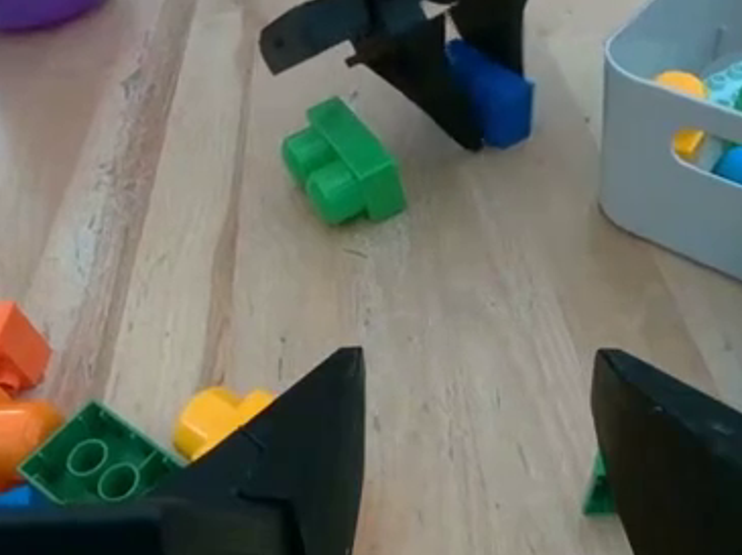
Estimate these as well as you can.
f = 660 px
How far does the arm still need to advance before the fingertips are even with the green brick @ (x=342, y=163)? I need it in mm. Roughly is fine. Say it as you would aloud.

Two hundred four millimetres.

To get my fingers lined up with the green brick @ (x=342, y=163), which way and how far do I move sideways? I need it in mm. Roughly is fine. Say it as you would aloud.

Left by forty-eight millimetres.

